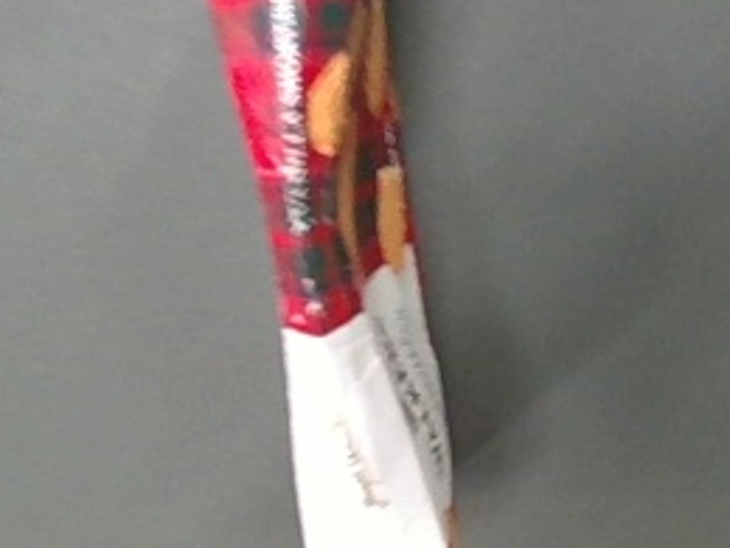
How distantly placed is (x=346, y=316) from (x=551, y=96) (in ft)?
0.451

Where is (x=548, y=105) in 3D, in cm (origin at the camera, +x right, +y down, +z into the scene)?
(6.6, -6.0, 38.2)

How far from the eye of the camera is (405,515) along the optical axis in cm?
29.8

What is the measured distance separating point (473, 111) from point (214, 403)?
142 millimetres

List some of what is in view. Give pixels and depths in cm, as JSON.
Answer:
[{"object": "whole cookie box", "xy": [343, 251], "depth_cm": 29.4}]

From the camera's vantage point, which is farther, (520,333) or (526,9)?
(520,333)

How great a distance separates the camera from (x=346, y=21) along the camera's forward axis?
0.280 m

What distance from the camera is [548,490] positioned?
41.5cm

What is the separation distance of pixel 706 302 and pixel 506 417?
0.086 m

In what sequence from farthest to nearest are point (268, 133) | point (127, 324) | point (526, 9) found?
point (127, 324), point (526, 9), point (268, 133)

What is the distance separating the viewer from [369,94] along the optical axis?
339 millimetres

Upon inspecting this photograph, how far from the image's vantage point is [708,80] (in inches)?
14.96

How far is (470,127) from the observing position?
0.384 m

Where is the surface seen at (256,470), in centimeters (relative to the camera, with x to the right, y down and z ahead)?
(-4.0, 7.3, 41.2)

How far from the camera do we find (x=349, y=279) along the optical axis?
291 millimetres

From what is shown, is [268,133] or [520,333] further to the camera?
[520,333]

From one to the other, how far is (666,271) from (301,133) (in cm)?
17.8

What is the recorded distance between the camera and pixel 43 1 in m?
0.375
